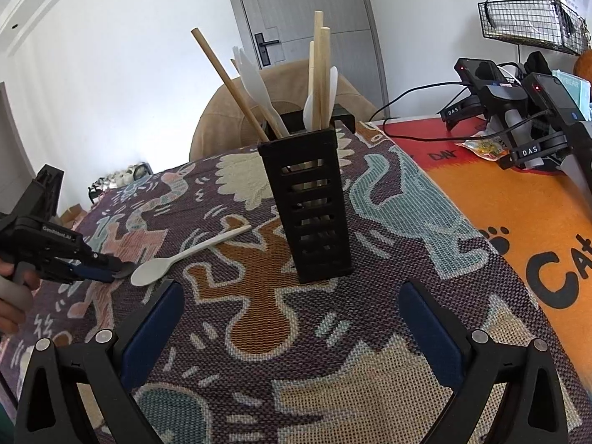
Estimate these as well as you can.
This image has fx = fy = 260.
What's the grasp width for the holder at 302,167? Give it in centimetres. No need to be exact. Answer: It's about 4 centimetres across.
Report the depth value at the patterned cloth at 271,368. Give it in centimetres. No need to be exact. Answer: Maybe 15 centimetres.
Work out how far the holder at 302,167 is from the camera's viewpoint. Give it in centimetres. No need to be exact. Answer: It's roughly 16 centimetres from the lens.
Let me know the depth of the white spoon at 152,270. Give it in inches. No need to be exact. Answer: 10 inches, roughly.
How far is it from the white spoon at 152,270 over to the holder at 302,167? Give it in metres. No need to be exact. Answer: ~0.21 metres
